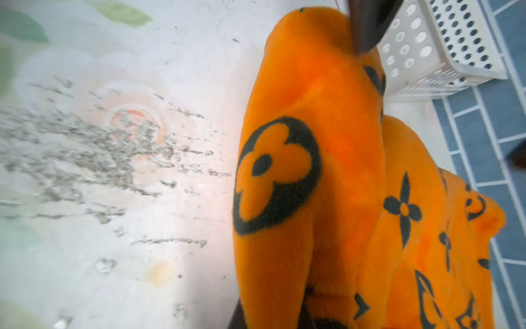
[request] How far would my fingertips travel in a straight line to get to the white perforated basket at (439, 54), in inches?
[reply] about 10.8 inches
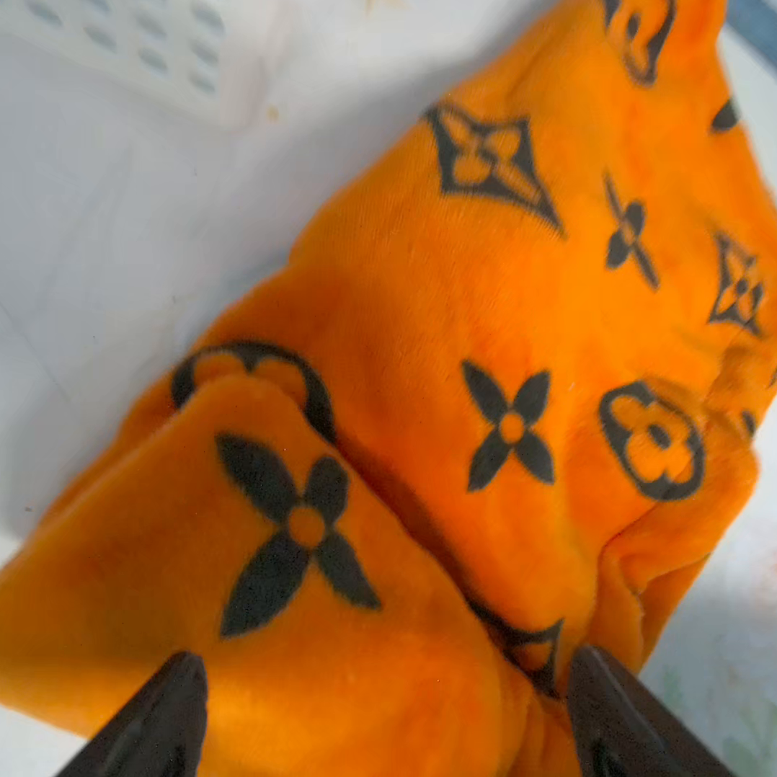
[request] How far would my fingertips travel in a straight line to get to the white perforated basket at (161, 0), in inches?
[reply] about 6.1 inches
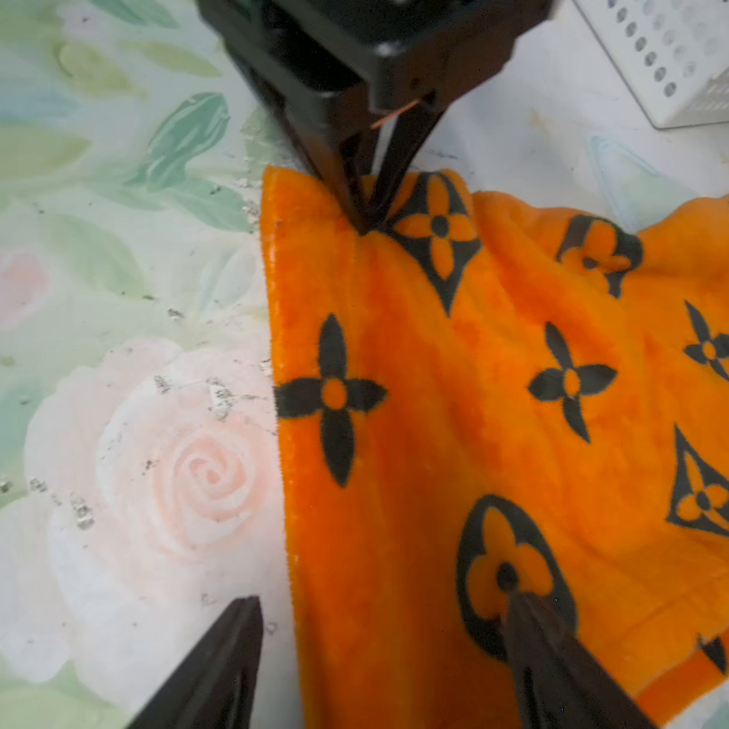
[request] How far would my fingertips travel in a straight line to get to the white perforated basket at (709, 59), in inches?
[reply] about 16.2 inches
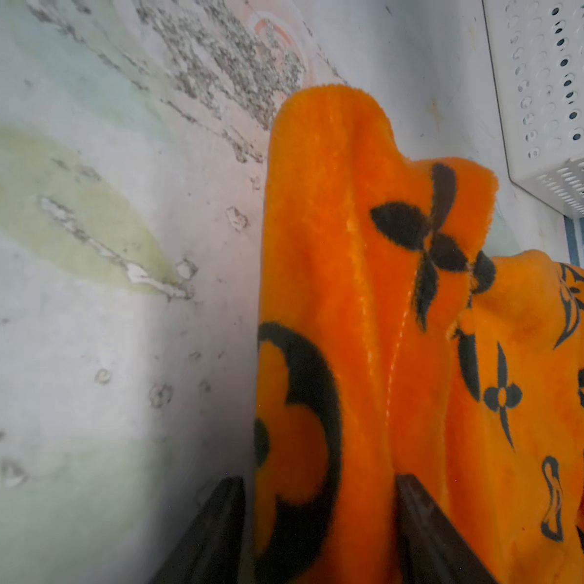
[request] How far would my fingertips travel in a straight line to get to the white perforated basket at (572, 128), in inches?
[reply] about 14.2 inches
